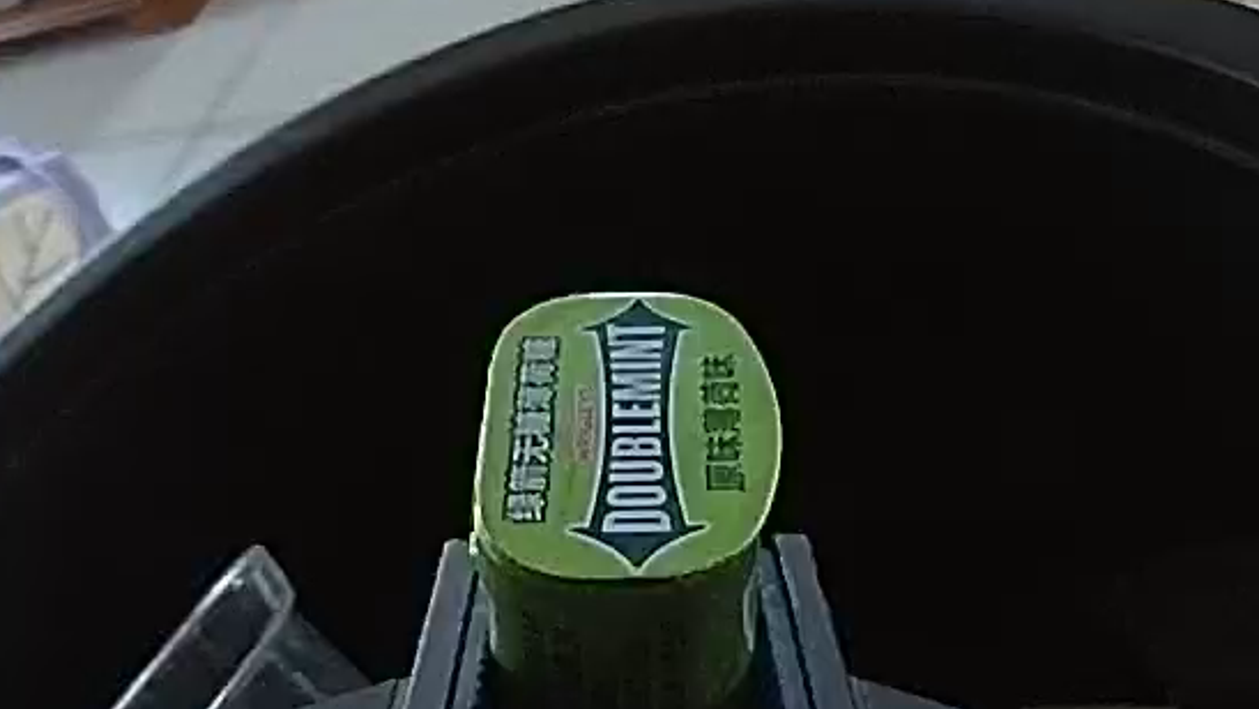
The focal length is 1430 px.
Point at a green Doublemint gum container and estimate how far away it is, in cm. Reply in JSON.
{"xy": [627, 415], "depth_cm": 10.5}
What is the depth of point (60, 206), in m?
0.356
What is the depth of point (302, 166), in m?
0.234
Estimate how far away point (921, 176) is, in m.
0.215
